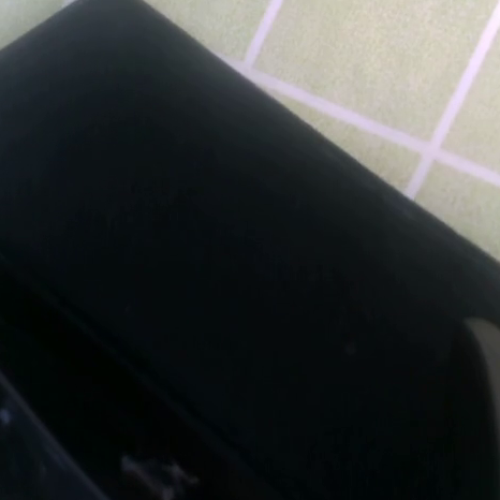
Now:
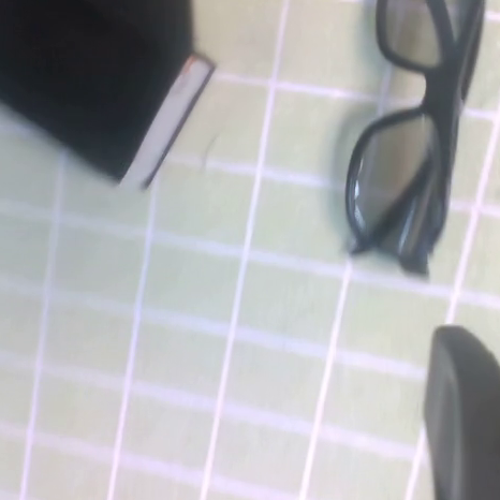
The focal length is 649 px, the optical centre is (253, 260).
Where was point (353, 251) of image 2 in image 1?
out of view
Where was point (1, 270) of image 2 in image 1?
out of view
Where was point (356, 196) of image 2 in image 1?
out of view
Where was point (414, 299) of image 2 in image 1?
out of view
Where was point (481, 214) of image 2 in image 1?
out of view
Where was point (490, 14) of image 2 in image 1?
out of view
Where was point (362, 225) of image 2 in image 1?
out of view
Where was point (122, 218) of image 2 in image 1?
out of view
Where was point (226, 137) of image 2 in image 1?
out of view
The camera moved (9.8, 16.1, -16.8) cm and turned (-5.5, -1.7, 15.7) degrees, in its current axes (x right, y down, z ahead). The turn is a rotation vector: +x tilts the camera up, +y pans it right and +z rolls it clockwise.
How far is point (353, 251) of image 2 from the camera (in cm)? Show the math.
Same point in image 1: out of view, so can't triangulate
Depth by eye ≈ 30.3 cm
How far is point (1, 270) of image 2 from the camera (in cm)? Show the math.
Same point in image 1: out of view, so can't triangulate
Depth by eye ≈ 34.0 cm
